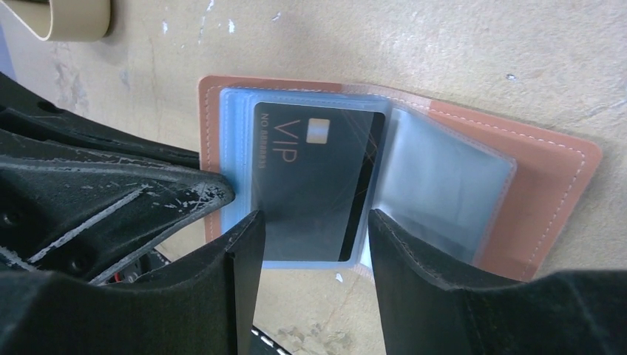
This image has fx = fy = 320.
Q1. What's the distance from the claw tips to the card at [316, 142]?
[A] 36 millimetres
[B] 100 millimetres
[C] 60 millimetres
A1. A

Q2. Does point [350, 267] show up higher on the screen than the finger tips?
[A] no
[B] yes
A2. A

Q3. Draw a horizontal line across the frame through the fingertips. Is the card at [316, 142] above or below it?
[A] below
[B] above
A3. B

